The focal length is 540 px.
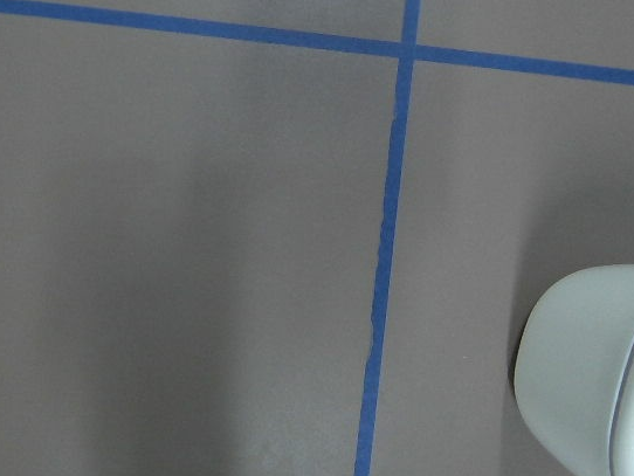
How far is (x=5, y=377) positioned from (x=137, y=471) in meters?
0.106

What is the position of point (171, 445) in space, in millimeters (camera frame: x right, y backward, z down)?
(-95, -349, 136)

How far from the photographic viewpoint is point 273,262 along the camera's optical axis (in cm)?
35.5

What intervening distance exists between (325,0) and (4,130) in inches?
8.90

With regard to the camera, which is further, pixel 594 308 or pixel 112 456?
pixel 112 456

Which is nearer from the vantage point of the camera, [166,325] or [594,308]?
[594,308]

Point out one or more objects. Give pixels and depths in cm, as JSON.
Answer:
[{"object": "cream container", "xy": [603, 393], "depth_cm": 25.3}]

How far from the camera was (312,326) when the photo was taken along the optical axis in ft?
1.167

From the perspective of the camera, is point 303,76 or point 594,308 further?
point 303,76

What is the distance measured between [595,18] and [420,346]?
0.251 meters

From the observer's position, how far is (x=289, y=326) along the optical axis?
35.5 cm

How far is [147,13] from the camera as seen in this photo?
35.4 centimetres

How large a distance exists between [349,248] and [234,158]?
0.096m

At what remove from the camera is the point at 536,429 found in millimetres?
330

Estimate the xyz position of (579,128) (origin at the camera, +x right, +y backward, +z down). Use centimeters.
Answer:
(17.6, -36.9, -7.4)

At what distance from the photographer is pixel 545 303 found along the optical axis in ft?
1.133

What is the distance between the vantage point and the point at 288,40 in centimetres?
35.9

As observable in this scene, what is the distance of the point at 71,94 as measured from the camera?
350 mm
